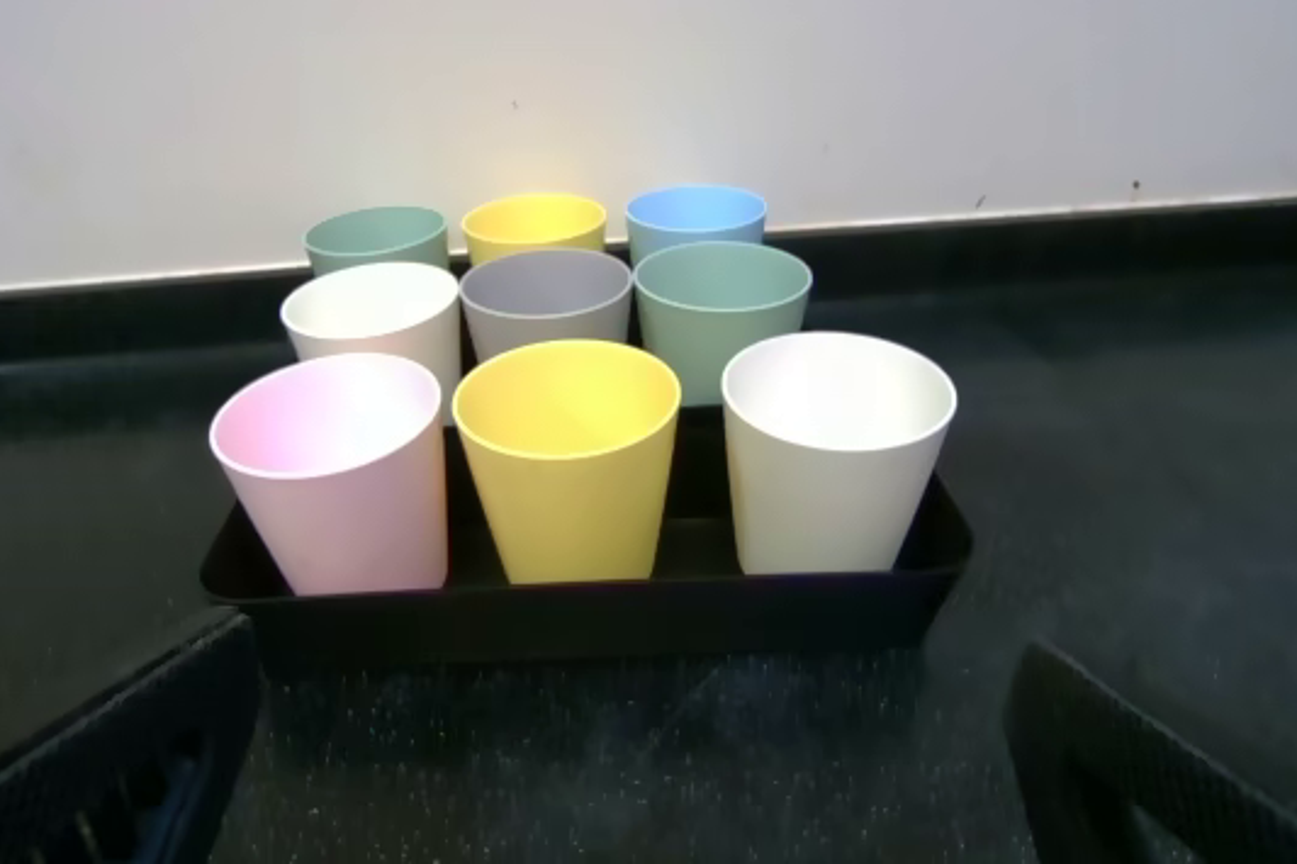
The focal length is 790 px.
Measure the width of the pink cup from the image. Tell me briefly.
Answer:
The pink cup: about 0.067 m.
